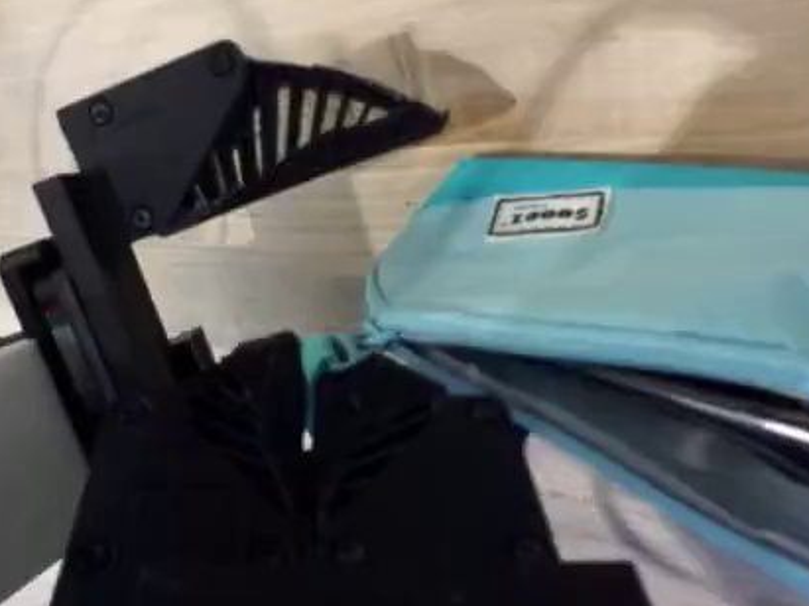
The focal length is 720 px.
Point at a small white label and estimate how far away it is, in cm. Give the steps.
Pixel: (565, 213)
Endpoints: (493, 217), (605, 209)
Apparent size = √((605 − 493)² + (217 − 209)²) = 112 px
True size ≈ 3.4 cm
Depth = focal length × true size / apparent size = 720 × 3.4 / 112 = 21.9 cm
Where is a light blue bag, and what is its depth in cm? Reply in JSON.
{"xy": [729, 274], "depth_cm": 19.6}
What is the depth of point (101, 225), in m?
0.191
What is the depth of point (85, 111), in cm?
19.1
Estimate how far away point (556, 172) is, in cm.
23.7
